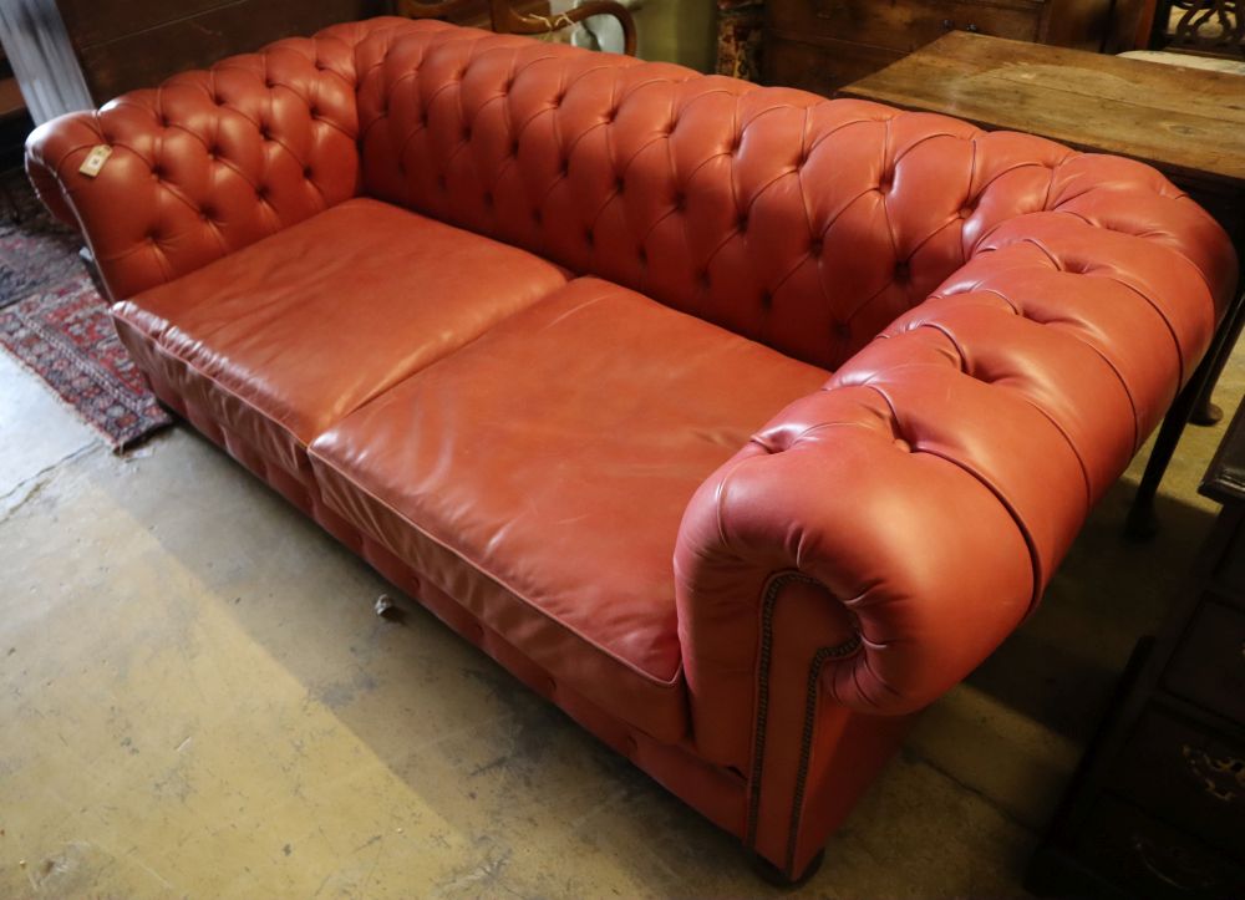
**Is the tufted sofa backrest at (585,176) more remote from the camera than the rolled sofa arm at (949,459)? True or false?**
True.

**which is nearer, the seat cushion at (564,477) or the surface at (1046,631)**
The seat cushion at (564,477).

**Can you tell me which is farther away, the surface at (298,133) or the red leather chesterfield sofa?**
The surface at (298,133).

**How far off is the surface at (1149,269) from whoever took this picture?**
Around 1.4 m.

**For this image, determine the depth of the surface at (482,259).**
Around 2.1 m.

**If you stretched a string from the red leather chesterfield sofa at (655,367) straight to the surface at (1046,631), how long would it be?**
Around 0.7 m.

